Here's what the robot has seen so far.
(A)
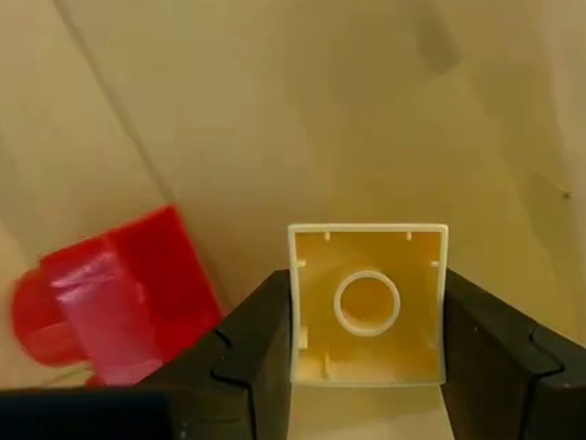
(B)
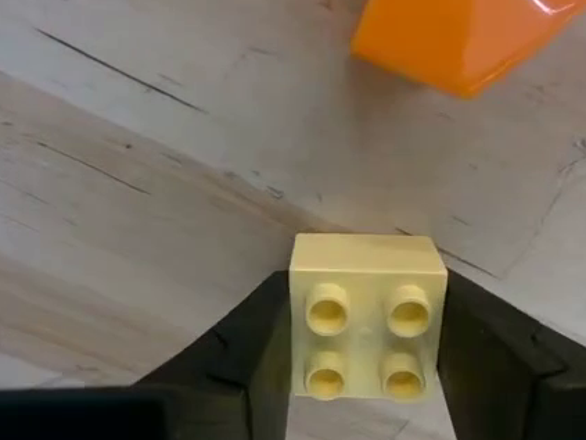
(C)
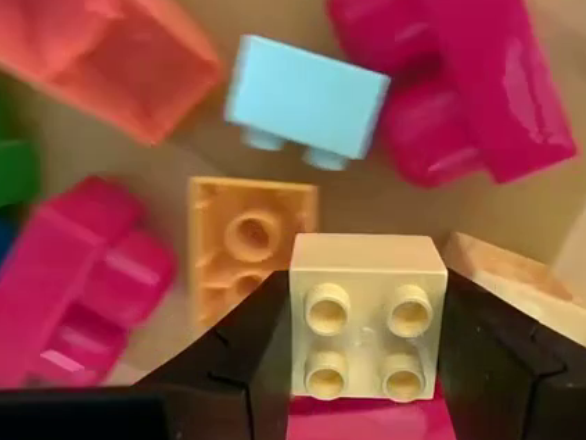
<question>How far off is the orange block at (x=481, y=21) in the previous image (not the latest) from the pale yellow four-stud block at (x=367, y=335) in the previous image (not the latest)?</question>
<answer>about 2.5 inches</answer>
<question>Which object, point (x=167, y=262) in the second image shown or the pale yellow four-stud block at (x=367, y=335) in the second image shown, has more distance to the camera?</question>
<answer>point (x=167, y=262) in the second image shown</answer>
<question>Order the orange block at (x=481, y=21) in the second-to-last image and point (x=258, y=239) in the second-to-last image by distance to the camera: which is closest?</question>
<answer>the orange block at (x=481, y=21) in the second-to-last image</answer>
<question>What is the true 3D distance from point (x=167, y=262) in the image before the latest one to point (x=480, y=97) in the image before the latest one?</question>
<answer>about 3.2 inches</answer>
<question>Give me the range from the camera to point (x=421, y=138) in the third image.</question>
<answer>about 4.1 inches</answer>
